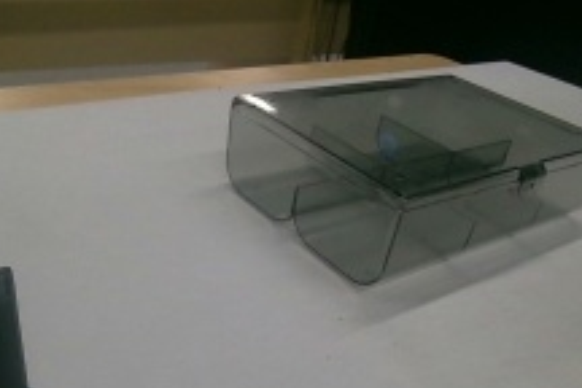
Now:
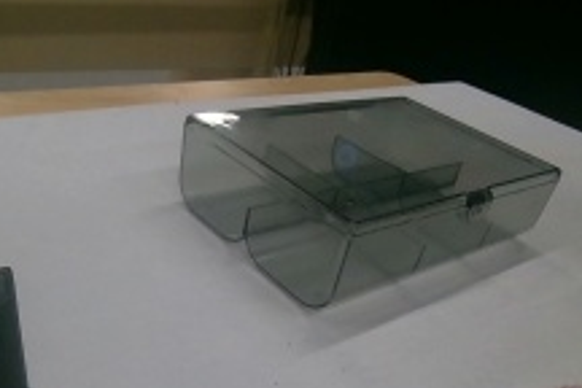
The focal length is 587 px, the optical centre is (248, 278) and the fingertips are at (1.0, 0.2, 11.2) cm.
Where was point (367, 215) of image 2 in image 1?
[416, 190]
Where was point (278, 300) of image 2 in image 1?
[327, 277]
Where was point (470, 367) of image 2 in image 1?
[524, 343]
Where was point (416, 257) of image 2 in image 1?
[466, 234]
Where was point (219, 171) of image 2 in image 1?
[266, 151]
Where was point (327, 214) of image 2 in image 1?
[377, 189]
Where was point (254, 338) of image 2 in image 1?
[304, 314]
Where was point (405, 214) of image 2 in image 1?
[454, 189]
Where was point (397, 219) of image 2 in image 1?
[446, 195]
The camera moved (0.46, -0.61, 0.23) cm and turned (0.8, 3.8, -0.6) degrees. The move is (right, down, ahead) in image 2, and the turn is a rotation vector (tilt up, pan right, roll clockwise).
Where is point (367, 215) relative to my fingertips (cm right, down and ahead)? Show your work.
Same point in image 1: (416, 190)
Lens distortion: small
Without the rotation = (416, 190) rotated by (-0.8, -3.8, 0.6) degrees = (375, 201)
Shift in y = 201 - 215 = -14 px
Pixels from centre = 201 - 278 = -77 px
Depth = (focal length × move down - pixels from centre × move ahead) / shift = (587 × (-0.61) - (-77) × 0.23) / (-14) = (-358.07 - (-17.71)) / (-14) = -340.36 / (-14) = 24.3 cm
Right of the camera = (x - centre x) × depth / focal length = (367 - 248) × 24.3 / 587 = 4.9 cm
Down from the camera = (y - centre y) × depth / focal length = (215 - 278) × 24.3 / 587 = -2.6 cm
Offset = (right, down, depth) - fingertips = (4.9, -2.6, 24.3) - (1.0, 0.2, 11.2) = (3.9, -2.8, 13.1) cm
If I closed now, would that point be between the fingertips? no
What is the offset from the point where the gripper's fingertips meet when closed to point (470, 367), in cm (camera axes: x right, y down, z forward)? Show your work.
Same point in image 1: (524, 343)
Lens distortion: small
Without the rotation = (524, 343) rotated by (-0.8, -3.8, 0.6) degrees = (478, 352)
Shift in y = 352 - 367 = -15 px
Pixels from centre = 352 - 278 = 74 px
Depth = (focal length × move down - pixels from centre × move ahead) / shift = (587 × (-0.61) - 74 × 0.23) / (-15) = (-358.07 - 17.02) / (-15) = -375.09 / (-15) = 25.0 cm
Right of the camera = (x - centre x) × depth / focal length = (470 - 248) × 25.0 / 587 = 9.5 cm
Down from the camera = (y - centre y) × depth / focal length = (367 - 278) × 25.0 / 587 = 3.8 cm
Offset = (right, down, depth) - fingertips = (9.5, 3.8, 25.0) - (1.0, 0.2, 11.2) = (8.5, 3.6, 13.8) cm
If I closed now, would that point be between the fingertips? no
